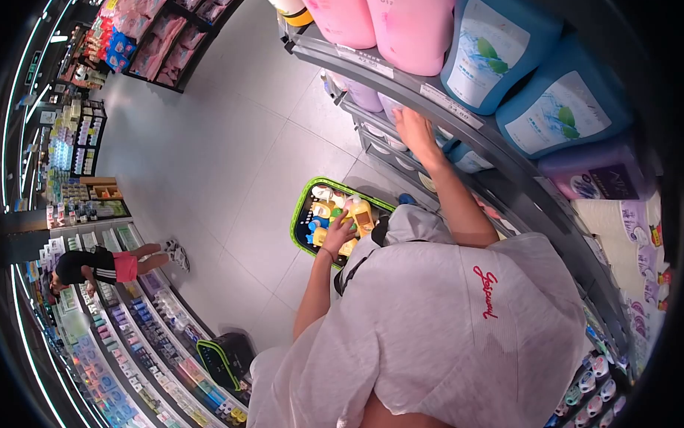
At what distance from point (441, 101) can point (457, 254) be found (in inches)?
8.02

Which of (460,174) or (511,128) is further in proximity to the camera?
(460,174)

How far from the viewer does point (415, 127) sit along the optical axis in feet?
1.23

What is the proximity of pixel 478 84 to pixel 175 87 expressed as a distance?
108.40 inches

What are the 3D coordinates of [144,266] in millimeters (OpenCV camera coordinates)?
(-2000, 557, 1626)

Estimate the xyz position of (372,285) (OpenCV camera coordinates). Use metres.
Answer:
(0.047, 0.107, 0.329)

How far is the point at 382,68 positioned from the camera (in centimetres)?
28.3

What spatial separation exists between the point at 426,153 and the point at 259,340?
208.2cm

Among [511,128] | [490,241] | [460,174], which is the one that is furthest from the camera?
[460,174]

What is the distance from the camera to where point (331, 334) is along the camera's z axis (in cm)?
27.6

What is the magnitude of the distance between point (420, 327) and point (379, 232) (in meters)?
0.29

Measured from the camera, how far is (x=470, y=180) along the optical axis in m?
0.56

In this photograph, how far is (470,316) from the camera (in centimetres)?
17.4

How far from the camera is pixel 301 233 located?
1138mm

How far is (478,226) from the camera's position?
34.1 cm

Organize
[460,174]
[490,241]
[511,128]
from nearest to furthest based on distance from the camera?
[511,128], [490,241], [460,174]

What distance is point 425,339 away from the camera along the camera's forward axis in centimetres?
18.3

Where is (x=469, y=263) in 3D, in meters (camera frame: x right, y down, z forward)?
(0.147, 0.057, 0.229)

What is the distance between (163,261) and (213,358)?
1.01 meters

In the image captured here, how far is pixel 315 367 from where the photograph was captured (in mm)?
225

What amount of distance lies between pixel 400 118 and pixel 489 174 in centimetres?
33.8

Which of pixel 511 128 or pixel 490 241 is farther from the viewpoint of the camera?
pixel 490 241
